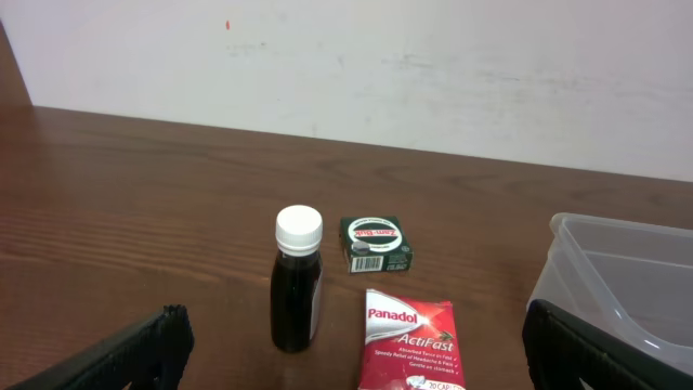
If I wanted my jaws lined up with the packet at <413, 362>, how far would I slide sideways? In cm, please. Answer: 4.3 cm to the right
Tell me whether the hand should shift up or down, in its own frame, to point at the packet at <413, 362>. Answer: Down
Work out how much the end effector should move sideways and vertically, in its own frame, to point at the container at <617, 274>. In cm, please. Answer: 24.2 cm to the right, 12.9 cm down
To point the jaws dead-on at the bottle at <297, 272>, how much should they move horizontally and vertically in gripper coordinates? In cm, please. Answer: 3.3 cm to the left, 7.3 cm down
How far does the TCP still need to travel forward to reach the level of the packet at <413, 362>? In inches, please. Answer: Roughly 3.5 in
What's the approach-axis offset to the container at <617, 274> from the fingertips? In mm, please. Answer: Roughly 179 mm
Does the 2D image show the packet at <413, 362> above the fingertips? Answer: No
